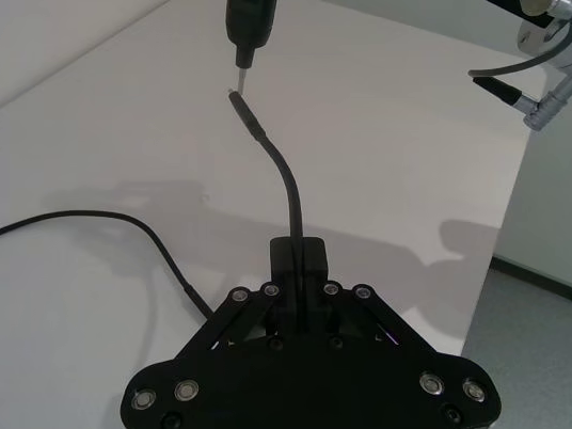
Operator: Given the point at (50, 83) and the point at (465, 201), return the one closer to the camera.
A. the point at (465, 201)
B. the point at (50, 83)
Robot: A.
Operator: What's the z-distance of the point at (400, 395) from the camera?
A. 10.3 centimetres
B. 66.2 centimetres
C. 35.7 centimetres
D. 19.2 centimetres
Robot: A.
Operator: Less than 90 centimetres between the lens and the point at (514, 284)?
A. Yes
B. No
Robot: B.
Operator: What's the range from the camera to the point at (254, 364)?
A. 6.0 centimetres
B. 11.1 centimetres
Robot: B.
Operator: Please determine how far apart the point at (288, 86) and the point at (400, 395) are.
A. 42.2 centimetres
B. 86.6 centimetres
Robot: A.
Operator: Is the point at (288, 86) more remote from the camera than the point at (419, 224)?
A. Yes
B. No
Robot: A.
